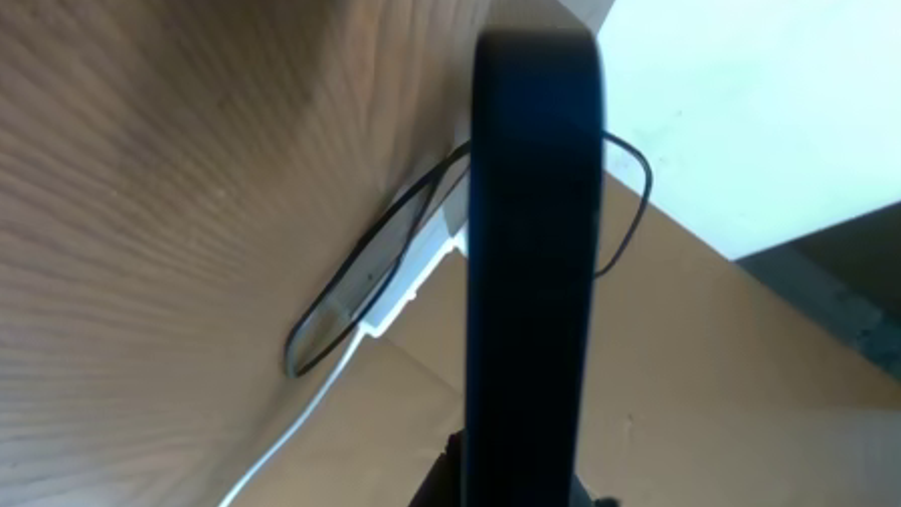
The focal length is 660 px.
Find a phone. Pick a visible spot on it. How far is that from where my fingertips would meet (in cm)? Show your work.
Where the fingertips would meet: at (501, 489), depth ≈ 9.5 cm
Phone: at (533, 278), depth ≈ 5.4 cm
Ahead = object depth - fingertip depth = 5.4 - 9.5 = -4.1 cm
Right of the fingertips ≈ 0.3 cm
Down from the fingertips ≈ -3.2 cm
Distance = √(ahead² + right² + down²) = √((-4.1)² + 0.3² + (-3.2)²) = 5.2 cm
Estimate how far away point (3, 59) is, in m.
0.091
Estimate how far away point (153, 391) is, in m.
0.241
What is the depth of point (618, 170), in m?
1.002
